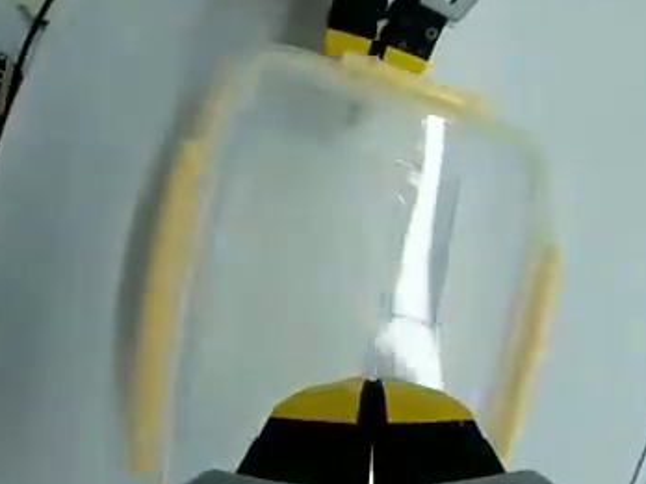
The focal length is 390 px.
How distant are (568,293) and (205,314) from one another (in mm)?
233

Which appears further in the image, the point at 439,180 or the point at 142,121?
the point at 439,180

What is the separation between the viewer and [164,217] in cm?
18.9

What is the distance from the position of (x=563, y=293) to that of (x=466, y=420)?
0.646ft

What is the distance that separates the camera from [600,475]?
0.244m

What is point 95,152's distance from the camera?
0.595ft

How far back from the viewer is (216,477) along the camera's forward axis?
64 millimetres

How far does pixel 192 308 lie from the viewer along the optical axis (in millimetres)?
191

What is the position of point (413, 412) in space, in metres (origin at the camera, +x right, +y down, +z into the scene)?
(0.021, 0.043, 0.089)

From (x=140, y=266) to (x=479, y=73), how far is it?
232 millimetres

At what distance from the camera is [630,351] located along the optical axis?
24.7 cm

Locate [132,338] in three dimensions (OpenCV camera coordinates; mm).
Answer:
(-101, 52, 185)

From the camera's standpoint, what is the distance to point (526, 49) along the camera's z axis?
0.228 m

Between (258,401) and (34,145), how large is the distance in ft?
0.624

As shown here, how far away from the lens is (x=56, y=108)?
0.579 feet

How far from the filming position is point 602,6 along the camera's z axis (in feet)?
0.812

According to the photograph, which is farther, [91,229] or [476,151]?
[476,151]

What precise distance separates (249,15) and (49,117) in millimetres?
131

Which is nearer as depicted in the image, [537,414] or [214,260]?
[214,260]

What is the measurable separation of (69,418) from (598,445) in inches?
15.48

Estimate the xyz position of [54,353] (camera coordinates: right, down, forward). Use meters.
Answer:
(-0.152, 0.065, 0.176)
